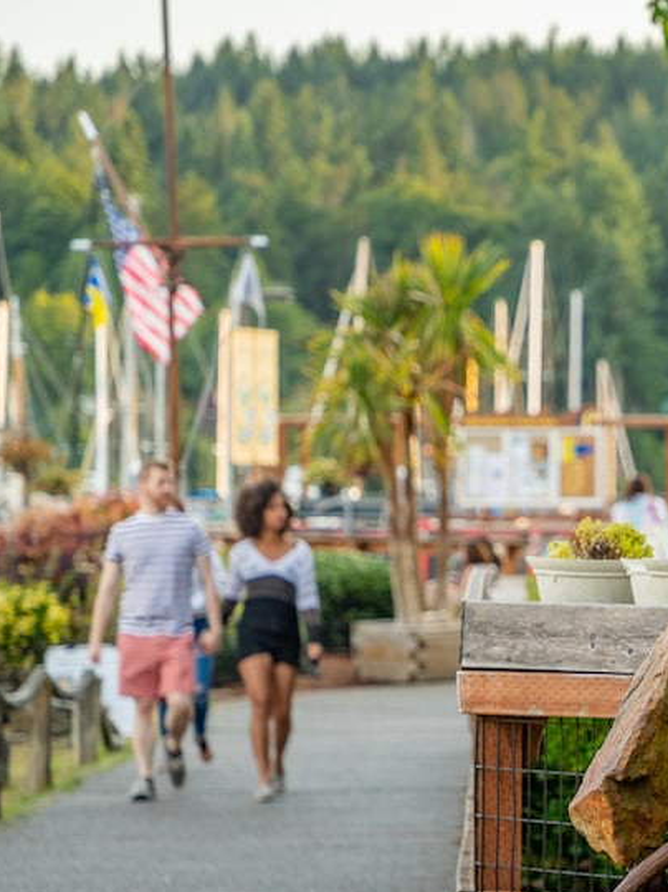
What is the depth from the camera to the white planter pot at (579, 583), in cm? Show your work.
Opposite edges: (534, 580), (630, 580)
Real size parallel to the image plane ≈ 23.0 cm
Size in the image = 630 - 534 = 96 px
Focal length ≈ 2170 px
Distance from the camera = focal length * real size / size in the image = 2170 * 23.0 / 96 = 519.9 cm
